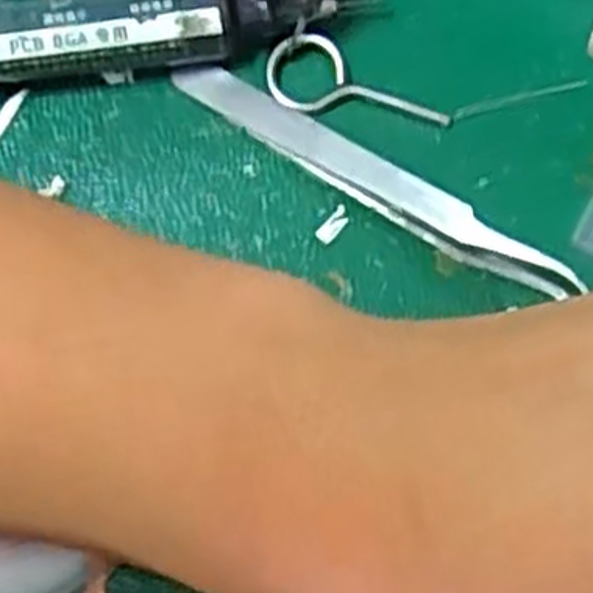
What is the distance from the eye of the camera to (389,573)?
0.509ft

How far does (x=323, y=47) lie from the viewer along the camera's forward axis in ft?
0.85

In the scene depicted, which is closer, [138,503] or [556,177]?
[138,503]

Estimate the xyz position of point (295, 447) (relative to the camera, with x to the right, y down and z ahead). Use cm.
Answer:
(0.0, 2.3, 16.5)

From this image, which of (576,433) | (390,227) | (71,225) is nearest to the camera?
(576,433)

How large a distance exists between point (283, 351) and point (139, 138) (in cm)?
9.9

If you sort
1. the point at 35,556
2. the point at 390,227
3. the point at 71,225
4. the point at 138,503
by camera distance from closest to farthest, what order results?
the point at 138,503, the point at 71,225, the point at 35,556, the point at 390,227

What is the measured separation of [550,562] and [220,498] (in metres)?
0.05

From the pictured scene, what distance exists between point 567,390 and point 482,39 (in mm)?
136

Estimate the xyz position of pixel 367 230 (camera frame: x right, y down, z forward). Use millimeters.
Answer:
(16, -15, 247)

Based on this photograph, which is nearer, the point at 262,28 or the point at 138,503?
the point at 138,503

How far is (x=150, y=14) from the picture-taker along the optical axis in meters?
0.24

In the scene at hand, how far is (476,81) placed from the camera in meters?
0.26

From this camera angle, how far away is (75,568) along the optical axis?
21.7 cm

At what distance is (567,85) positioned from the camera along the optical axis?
26.0 centimetres

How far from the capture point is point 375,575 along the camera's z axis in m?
0.16

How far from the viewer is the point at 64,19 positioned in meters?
0.24

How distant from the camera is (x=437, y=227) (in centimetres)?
24.1

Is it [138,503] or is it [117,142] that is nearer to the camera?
[138,503]

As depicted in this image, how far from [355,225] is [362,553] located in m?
0.11

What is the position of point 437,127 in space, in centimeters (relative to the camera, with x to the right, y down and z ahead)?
(3.3, -4.0, 25.8)

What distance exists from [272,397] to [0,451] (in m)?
0.04
